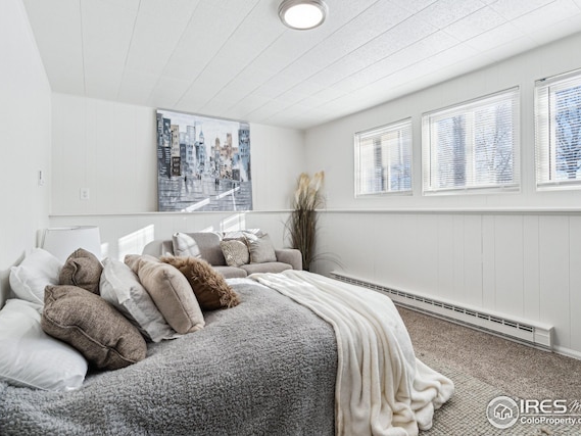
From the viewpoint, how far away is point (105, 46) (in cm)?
228

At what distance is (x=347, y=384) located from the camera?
1.32 meters

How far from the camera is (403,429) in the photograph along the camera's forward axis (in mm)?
1341

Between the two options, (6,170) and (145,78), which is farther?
(145,78)

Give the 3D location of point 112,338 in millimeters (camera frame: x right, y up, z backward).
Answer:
(-635, -430, -1098)

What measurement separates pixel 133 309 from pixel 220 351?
1.47 ft

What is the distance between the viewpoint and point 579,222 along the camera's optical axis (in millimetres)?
2168

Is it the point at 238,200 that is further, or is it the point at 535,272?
the point at 238,200

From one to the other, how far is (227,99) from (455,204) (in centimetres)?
264

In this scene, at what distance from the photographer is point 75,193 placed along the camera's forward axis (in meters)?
3.27

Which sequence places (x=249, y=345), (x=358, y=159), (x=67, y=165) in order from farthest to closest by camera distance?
1. (x=358, y=159)
2. (x=67, y=165)
3. (x=249, y=345)

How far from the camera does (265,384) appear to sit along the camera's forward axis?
112 cm

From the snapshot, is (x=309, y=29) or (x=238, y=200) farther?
(x=238, y=200)

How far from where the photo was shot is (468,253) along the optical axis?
280cm

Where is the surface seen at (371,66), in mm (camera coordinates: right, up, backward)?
(704, 1323, -2730)

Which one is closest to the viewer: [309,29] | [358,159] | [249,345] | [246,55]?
[249,345]

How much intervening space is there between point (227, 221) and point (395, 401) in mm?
3066

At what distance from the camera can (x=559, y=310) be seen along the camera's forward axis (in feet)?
7.47

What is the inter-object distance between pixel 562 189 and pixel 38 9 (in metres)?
3.74

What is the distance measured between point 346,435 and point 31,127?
252 cm

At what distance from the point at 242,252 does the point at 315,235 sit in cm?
141

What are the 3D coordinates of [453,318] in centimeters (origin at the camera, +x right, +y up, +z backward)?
(148, -91, -285)

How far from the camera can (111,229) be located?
11.1 feet
